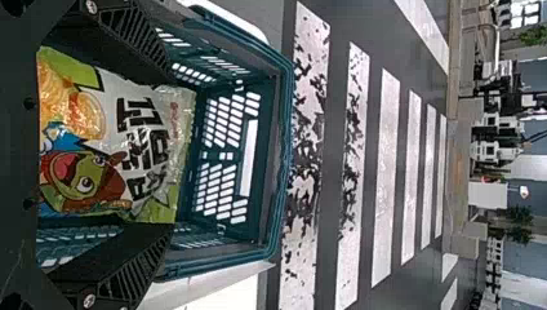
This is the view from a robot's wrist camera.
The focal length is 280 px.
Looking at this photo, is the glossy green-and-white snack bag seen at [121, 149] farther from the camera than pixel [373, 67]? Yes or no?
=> no
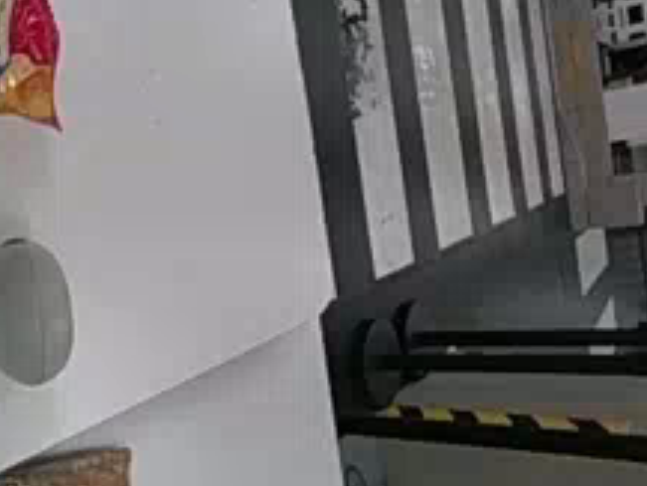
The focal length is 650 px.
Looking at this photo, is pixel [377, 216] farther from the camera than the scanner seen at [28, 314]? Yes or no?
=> yes
